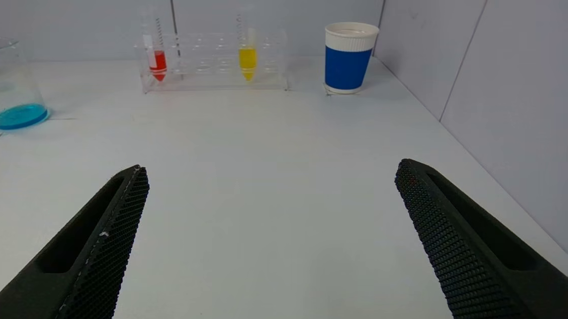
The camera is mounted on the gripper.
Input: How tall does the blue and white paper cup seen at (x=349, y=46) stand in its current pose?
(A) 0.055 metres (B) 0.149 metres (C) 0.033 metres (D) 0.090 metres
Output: D
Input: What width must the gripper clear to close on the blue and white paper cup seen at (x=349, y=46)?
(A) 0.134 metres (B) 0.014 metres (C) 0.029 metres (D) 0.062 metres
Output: D
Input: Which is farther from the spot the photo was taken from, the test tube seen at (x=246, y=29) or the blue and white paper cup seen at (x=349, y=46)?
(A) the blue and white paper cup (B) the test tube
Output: B
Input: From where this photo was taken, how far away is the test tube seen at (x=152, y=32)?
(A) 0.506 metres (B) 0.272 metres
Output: A
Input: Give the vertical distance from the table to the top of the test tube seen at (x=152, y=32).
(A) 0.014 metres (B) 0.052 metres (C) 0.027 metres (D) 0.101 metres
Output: D
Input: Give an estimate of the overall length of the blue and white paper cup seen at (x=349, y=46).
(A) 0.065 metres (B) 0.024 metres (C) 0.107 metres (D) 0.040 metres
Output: C
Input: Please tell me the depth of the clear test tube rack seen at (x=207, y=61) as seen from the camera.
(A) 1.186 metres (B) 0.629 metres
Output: B
